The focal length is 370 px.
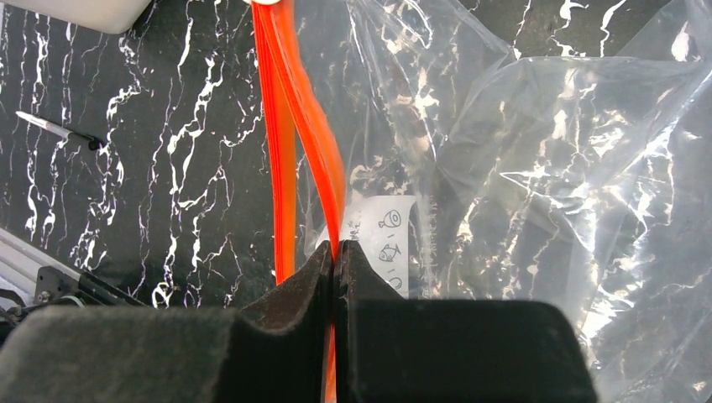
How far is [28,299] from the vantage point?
1.621 ft

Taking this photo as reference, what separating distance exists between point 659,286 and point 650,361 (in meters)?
0.049

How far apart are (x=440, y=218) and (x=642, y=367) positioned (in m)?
0.161

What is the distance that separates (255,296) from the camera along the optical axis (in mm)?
349

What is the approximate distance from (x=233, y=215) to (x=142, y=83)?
19.0cm

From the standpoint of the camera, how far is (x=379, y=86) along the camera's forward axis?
0.965 ft

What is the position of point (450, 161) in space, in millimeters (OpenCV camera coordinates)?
(71, -33, 275)

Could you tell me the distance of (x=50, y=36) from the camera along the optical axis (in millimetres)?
456

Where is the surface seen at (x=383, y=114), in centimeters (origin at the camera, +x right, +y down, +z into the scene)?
(2.2, -7.3, 29.4)

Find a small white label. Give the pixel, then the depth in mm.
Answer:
(388, 239), 296 mm

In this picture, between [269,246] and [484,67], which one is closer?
[484,67]

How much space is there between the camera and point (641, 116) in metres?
0.228

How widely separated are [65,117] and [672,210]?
2.021 feet

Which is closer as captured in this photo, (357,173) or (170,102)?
(357,173)

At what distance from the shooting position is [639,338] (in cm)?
23.4

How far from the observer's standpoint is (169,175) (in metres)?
0.387

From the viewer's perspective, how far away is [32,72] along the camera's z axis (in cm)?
47.3

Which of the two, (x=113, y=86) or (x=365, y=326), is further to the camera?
(x=113, y=86)
